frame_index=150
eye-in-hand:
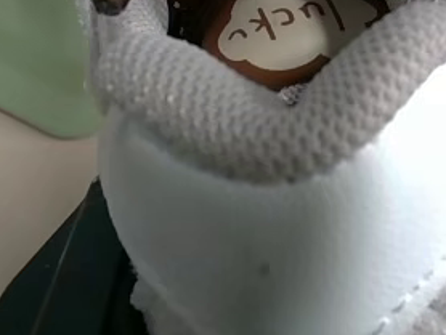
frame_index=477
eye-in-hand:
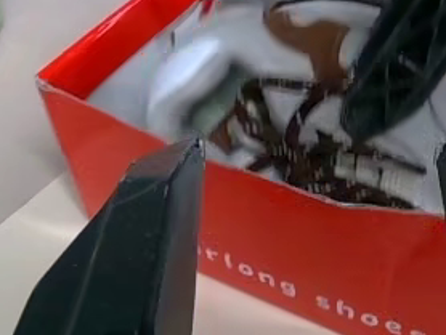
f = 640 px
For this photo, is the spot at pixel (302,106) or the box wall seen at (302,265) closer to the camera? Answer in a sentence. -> Of the spot at pixel (302,106) and the box wall seen at (302,265), the one in front from the camera's view is the box wall seen at (302,265).
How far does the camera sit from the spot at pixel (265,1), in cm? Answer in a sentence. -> The spot at pixel (265,1) is at a depth of 29.9 centimetres.
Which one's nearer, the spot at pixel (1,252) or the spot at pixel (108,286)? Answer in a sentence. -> Depth-wise, of the spot at pixel (1,252) and the spot at pixel (108,286), the nearer is the spot at pixel (108,286).
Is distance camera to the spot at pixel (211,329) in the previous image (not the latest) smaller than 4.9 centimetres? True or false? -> false
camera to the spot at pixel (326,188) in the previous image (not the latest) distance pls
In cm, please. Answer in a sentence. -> The spot at pixel (326,188) in the previous image (not the latest) appears at a camera distance of 5.3 centimetres.
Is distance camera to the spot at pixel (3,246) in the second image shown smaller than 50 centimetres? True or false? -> true
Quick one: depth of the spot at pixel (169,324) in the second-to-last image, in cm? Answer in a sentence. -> Along the camera's viewing axis, the spot at pixel (169,324) in the second-to-last image is 6.6 centimetres out.
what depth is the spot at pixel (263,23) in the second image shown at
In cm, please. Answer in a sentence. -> From where the picture was taken, the spot at pixel (263,23) in the second image shown is about 25.7 centimetres away.
